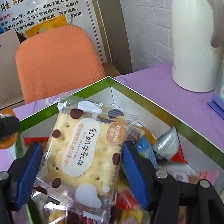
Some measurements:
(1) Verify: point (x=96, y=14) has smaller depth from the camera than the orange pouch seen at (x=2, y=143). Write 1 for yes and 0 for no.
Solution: 0
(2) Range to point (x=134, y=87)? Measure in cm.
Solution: 38.7 centimeters
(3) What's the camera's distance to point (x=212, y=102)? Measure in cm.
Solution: 29.3 centimeters
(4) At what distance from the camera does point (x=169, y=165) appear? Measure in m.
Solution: 0.209 meters
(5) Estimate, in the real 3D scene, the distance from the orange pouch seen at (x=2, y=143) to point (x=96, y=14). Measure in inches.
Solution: 37.1 inches
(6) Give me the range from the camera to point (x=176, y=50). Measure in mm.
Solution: 319 millimeters
